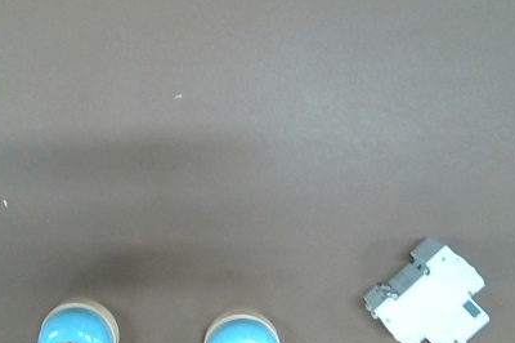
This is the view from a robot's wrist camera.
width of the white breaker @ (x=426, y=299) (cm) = 8
